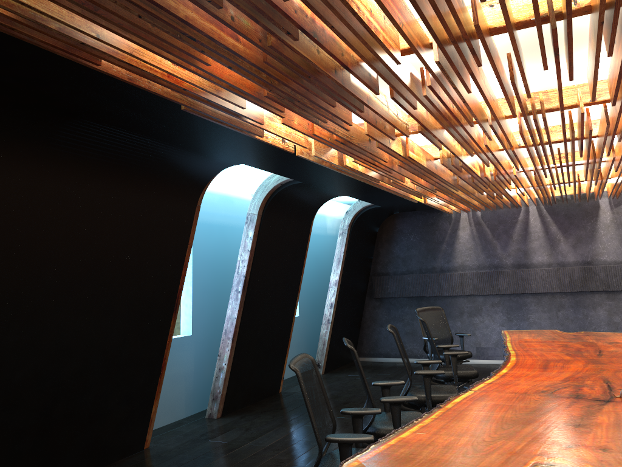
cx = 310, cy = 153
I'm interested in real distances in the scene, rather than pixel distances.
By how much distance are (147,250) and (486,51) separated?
404 centimetres

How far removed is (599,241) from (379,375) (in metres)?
4.73

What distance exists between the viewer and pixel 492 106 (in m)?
3.96

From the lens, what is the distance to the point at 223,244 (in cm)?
857

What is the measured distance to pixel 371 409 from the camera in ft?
12.5

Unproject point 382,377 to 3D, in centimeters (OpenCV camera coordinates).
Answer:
(126, 394, 936)

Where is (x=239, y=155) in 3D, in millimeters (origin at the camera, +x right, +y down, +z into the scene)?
(-753, 19, 5570)

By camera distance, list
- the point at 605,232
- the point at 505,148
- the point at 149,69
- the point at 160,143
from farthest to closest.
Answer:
the point at 605,232 > the point at 505,148 > the point at 160,143 > the point at 149,69

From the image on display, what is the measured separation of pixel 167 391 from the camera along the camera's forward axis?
6.98 metres

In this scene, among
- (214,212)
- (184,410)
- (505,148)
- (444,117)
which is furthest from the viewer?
(214,212)

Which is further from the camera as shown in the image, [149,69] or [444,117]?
[444,117]

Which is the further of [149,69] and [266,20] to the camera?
[149,69]

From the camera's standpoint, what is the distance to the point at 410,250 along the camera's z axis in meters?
11.3

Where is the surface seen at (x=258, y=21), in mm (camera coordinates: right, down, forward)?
(-244, -613, 2478)

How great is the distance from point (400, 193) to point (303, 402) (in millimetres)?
3353

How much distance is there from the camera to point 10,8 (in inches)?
89.0

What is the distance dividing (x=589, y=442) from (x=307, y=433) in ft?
13.3

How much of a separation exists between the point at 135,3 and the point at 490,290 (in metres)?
9.84

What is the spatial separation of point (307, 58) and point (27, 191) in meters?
2.77

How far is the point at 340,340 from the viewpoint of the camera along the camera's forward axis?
1055 centimetres

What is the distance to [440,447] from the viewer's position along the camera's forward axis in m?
2.90

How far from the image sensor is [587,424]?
3193 mm
